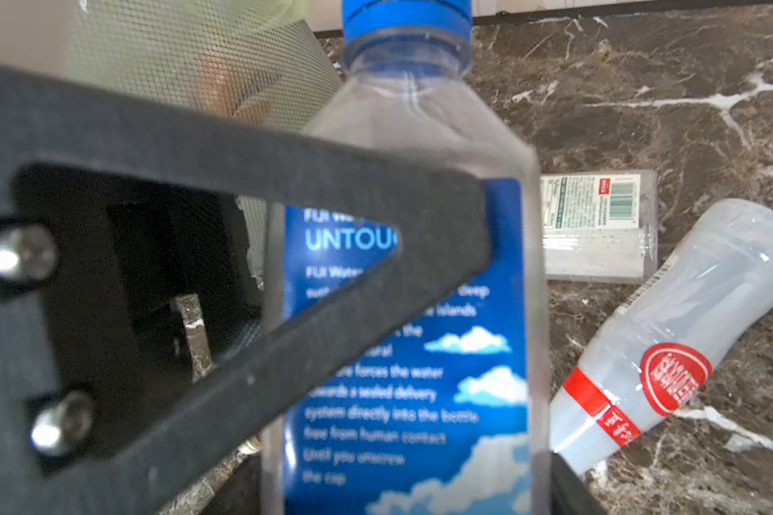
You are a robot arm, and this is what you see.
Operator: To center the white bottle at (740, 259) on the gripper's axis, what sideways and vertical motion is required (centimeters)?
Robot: right: 18 cm / down: 3 cm
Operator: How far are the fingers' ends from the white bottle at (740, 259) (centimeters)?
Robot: about 23 cm
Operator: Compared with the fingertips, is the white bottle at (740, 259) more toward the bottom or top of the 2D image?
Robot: top
